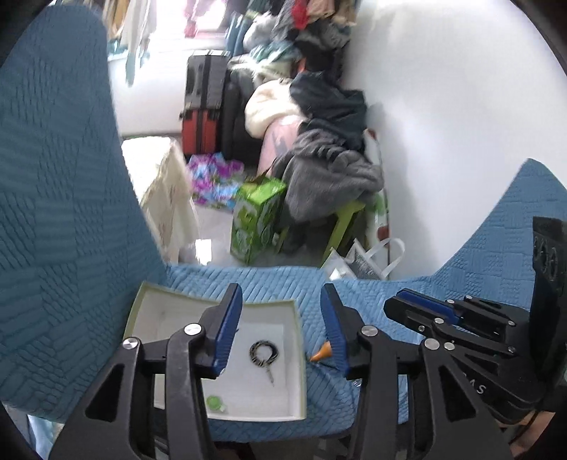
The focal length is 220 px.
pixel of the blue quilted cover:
(460, 268)
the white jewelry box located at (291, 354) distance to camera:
12 inches.
